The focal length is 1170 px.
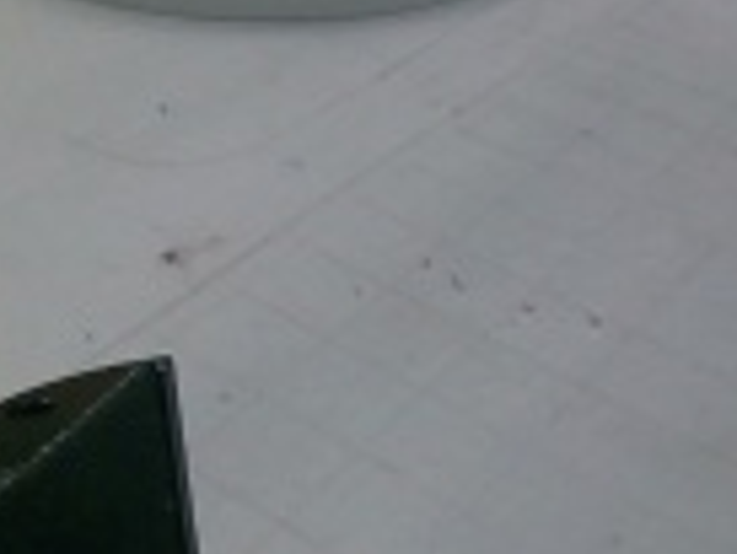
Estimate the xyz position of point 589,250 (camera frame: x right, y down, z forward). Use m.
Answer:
(0.050, -0.006, 0.261)

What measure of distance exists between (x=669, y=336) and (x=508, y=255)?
41 millimetres

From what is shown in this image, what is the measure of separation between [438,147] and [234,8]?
3.19 inches

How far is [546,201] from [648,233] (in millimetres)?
26

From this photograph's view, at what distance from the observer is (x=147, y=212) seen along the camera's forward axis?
0.272 metres

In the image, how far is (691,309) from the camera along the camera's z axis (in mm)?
244

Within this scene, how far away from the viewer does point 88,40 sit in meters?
0.330

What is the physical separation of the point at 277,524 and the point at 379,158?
112mm

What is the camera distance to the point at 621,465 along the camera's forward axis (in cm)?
21.0

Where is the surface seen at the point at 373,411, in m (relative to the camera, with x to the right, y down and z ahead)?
(0.002, 0.025, 0.223)

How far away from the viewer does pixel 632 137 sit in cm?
29.6

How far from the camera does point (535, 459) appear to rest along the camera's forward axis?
0.212 meters

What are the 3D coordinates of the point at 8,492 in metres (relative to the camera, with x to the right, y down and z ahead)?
(-0.021, 0.013, 0.078)

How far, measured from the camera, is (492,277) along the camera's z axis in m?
0.253

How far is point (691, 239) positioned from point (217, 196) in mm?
107

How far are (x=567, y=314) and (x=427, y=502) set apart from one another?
0.192 ft

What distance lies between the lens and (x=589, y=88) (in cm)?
31.5

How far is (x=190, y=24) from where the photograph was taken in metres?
0.338
